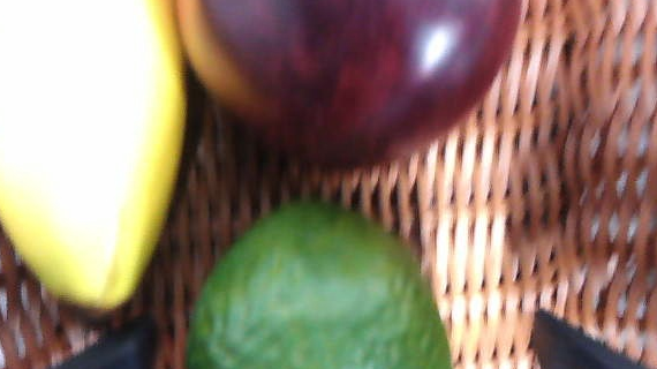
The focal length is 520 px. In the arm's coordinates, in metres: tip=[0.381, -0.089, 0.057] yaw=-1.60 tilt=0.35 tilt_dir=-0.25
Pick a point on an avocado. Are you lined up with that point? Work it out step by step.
Avocado: at (319, 349)
Where the gripper would land: (349, 325)
Gap right in the image ≈ -0.007 m
Gap up in the image ≈ 0.003 m
Image right, in the arm's axes = (cos(yaw), sin(yaw)) = (cos(-1.60), sin(-1.60)) = (-0.029, -1.000)
Image up, in the arm's axes = (-sin(yaw), cos(yaw)) = (1.000, -0.029)
Move = gap right · image right + gap up · image up = -0.007 · (-0.029, -1.000) + 0.003 · (1.000, -0.029) = (0.003, 0.007) m
Goal = tip + move = (0.381, -0.089) + (0.003, 0.007) = (0.384, -0.082) m
Distance to move = √(0.003² + 0.007²) = 0.008 m
Lined up (within 0.02 m)? 0.008 < 0.02, so yes
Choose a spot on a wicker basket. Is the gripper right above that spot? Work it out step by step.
Wicker basket: at (567, 153)
Where the gripper would land: (349, 325)
Gap right in the image ≈ 0.063 m
Gap up in the image ≈ 0.042 m
Image right, in the arm's axes = (cos(yaw), sin(yaw)) = (cos(-1.60), sin(-1.60)) = (-0.029, -1.000)
Image up, in the arm's axes = (-sin(yaw), cos(yaw)) = (1.000, -0.029)
Move = gap right · image right + gap up · image up = 0.063 · (-0.029, -1.000) + 0.042 · (1.000, -0.029) = (0.040, -0.064) m
Goal = tip + move = (0.381, -0.089) + (0.040, -0.064) = (0.421, -0.153) m
Distance to move = √(0.040² + (-0.064)²) = 0.075 m
Lined up (within 0.02 m)? 0.075 ≥ 0.02, so no
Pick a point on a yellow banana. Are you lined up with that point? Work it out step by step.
Yellow banana: at (78, 97)
Where the gripper would land: (349, 325)
Gap right in the image ≈ -0.052 m
Gap up in the image ≈ 0.050 m
Image right, in the arm's axes = (cos(yaw), sin(yaw)) = (cos(-1.60), sin(-1.60)) = (-0.029, -1.000)
Image up, in the arm's axes = (-sin(yaw), cos(yaw)) = (1.000, -0.029)
Move = gap right · image right + gap up · image up = -0.052 · (-0.029, -1.000) + 0.050 · (1.000, -0.029) = (0.052, 0.051) m
Goal = tip + move = (0.381, -0.089) + (0.052, 0.051) = (0.433, -0.038) m
Distance to move = √(0.052² + 0.051²) = 0.073 m
Lined up (within 0.02 m)? 0.073 ≥ 0.02, so no
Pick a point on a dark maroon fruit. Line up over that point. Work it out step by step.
Dark maroon fruit: at (355, 32)
Where the gripper would land: (349, 325)
Gap right in the image ≈ -0.002 m
Gap up in the image ≈ 0.056 m
Image right, in the arm's axes = (cos(yaw), sin(yaw)) = (cos(-1.60), sin(-1.60)) = (-0.029, -1.000)
Image up, in the arm's axes = (-sin(yaw), cos(yaw)) = (1.000, -0.029)
Move = gap right · image right + gap up · image up = -0.002 · (-0.029, -1.000) + 0.056 · (1.000, -0.029) = (0.056, 0.000) m
Goal = tip + move = (0.381, -0.089) + (0.056, 0.000) = (0.437, -0.089) m
Distance to move = √(0.056² + 0.000²) = 0.056 m
Lined up already (within 0.02 m)? 0.056 ≥ 0.02, so no
